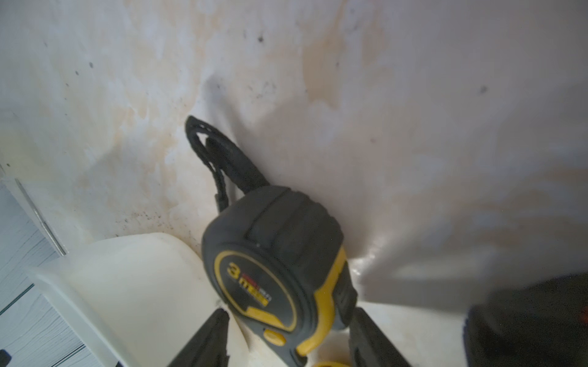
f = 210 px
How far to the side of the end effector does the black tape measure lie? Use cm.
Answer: 1.5 centimeters to the left
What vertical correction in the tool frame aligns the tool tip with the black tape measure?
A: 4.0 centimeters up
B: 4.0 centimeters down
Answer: A
